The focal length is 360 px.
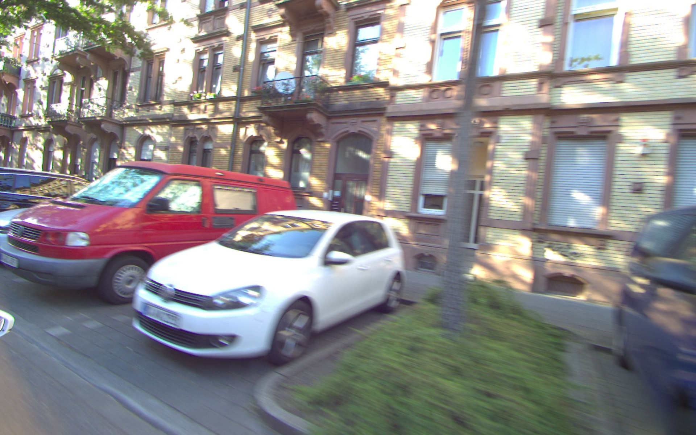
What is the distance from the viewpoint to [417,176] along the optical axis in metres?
10.4

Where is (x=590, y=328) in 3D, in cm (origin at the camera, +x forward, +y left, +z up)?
(571, -385, -156)

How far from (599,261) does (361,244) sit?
259 inches

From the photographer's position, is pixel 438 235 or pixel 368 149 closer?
pixel 438 235

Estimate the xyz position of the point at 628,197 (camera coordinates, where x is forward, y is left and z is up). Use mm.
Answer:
(8018, -6239, 648)

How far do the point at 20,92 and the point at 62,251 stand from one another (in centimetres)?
3012

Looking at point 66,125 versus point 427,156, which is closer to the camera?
point 427,156

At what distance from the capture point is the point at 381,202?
10.8 meters

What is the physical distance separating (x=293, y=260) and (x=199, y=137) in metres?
13.4

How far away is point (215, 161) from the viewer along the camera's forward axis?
48.0ft

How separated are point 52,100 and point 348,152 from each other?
22.3 m

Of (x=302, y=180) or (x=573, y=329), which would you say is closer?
(x=573, y=329)

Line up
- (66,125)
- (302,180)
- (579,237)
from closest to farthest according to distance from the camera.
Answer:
(579,237) → (302,180) → (66,125)

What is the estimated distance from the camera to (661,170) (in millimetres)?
7769

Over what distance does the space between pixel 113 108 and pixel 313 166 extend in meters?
12.5

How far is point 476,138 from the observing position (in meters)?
2.99

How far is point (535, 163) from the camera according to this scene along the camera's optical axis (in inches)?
348

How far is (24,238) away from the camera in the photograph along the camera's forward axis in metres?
4.39

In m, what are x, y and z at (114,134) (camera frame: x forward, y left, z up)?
(18.16, 11.95, 4.55)

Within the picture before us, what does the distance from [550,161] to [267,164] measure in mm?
9244

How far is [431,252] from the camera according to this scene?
9859mm

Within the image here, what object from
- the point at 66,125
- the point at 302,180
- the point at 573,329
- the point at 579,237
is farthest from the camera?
the point at 66,125

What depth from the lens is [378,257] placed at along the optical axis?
5.10 metres
